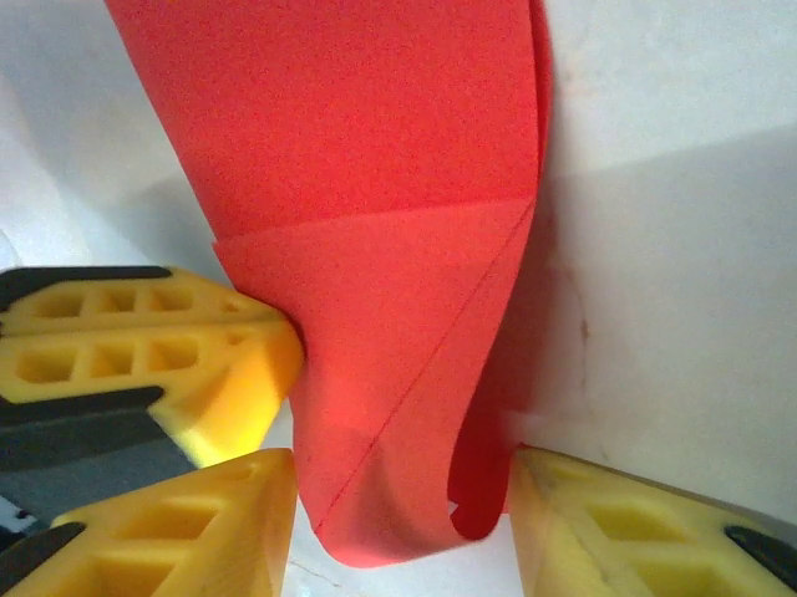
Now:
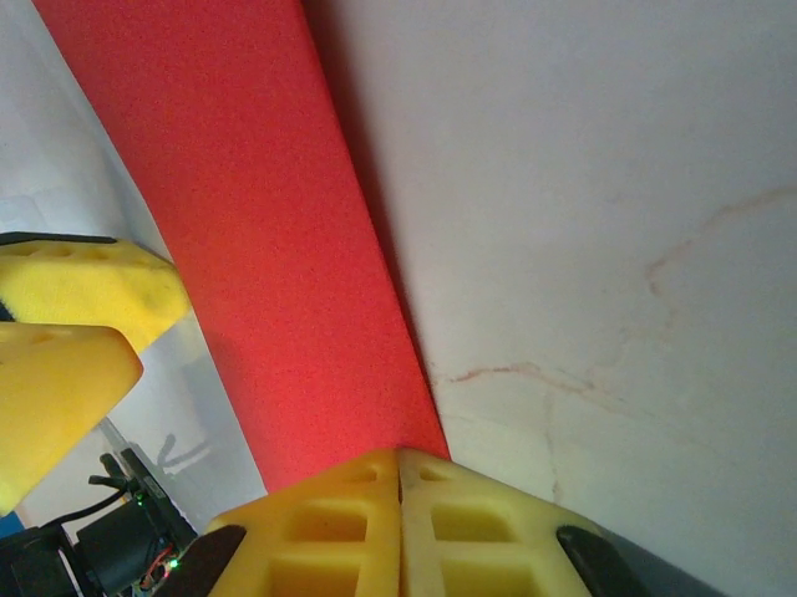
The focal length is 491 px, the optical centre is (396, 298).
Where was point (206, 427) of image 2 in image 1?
hidden
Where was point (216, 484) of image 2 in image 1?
hidden
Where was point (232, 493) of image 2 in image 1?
hidden
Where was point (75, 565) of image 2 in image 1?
out of view
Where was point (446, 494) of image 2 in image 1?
on the gripper
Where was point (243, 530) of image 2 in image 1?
on the gripper
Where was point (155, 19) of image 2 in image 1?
out of view
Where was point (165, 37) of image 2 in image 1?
out of view
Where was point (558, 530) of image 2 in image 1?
on the gripper
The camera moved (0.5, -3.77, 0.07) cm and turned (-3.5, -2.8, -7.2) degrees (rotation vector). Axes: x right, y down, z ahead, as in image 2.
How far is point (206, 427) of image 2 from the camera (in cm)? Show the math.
In image 1: hidden, so can't triangulate
Depth ≈ 21.3 cm
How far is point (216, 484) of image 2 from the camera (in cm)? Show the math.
In image 1: hidden, so can't triangulate
Depth ≈ 24.4 cm
